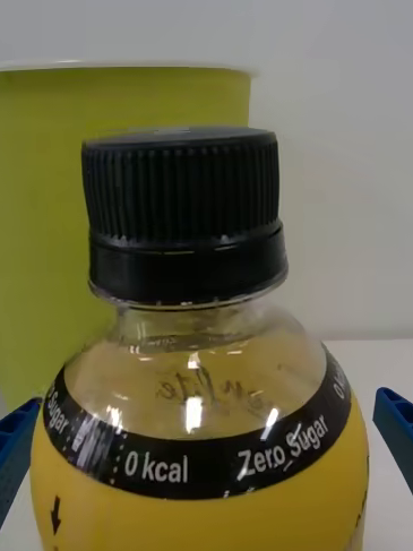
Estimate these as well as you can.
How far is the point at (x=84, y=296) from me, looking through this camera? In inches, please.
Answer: 8.5
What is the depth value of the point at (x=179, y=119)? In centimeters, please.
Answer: 19.5
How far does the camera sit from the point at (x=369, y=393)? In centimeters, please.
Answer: 33.9
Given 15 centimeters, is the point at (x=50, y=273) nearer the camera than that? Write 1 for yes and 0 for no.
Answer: 0
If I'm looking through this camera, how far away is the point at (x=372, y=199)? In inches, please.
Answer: 14.8
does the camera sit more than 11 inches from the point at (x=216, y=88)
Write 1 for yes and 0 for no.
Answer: 0
